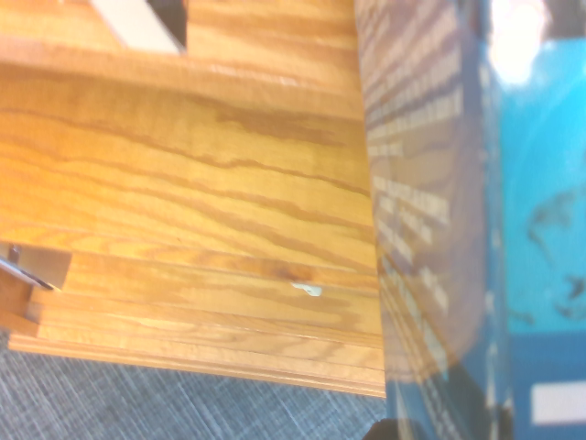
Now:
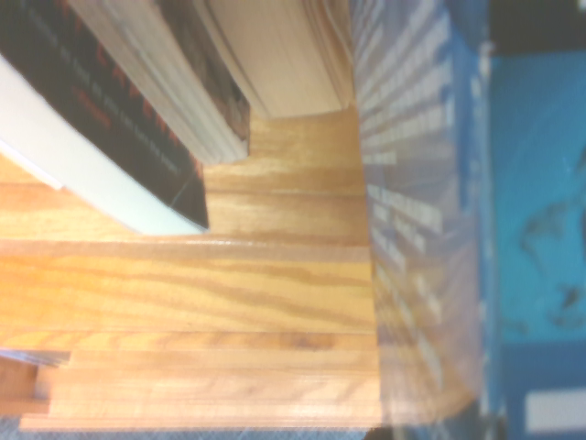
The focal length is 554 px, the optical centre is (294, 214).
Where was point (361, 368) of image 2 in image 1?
[343, 330]
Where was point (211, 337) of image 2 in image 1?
[198, 255]
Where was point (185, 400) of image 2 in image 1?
[170, 337]
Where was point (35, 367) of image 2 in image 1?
[30, 286]
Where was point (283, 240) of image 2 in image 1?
[254, 73]
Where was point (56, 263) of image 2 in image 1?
[60, 167]
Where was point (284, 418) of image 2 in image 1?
[262, 367]
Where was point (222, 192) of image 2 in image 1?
[205, 25]
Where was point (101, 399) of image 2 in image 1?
[89, 326]
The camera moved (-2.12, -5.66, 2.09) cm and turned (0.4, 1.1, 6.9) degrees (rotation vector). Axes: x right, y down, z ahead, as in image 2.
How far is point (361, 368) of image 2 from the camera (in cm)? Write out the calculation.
In image 1: (343, 330)
Lens distortion: small
Corrected for the turn = (343, 330) rotated by (-0.4, -1.1, -6.9) degrees = (346, 328)
Disparity in y = 328 - 368 = -40 px
Pixels from centre = 328 - 214 = 114 px
Depth = (focal length * move down - pixels from centre * move ahead) / disparity = (554 * (-5.66) - 114 * 2.09) / (-40) = (-3135.64 - 238.26) / (-40) = -3373.9 / (-40) = 84.3 cm
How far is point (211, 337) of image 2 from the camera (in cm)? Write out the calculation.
In image 1: (198, 255)
Lens distortion: small
Corrected for the turn = (198, 255) rotated by (-0.4, -1.1, -6.9) degrees = (193, 271)
Disparity in y = 271 - 337 = -66 px
Pixels from centre = 271 - 214 = 57 px
Depth = (focal length * move down - pixels from centre * move ahead) / disparity = (554 * (-5.66) - 57 * 2.09) / (-66) = (-3135.64 - 119.13) / (-66) = -3254.77 / (-66) = 49.3 cm
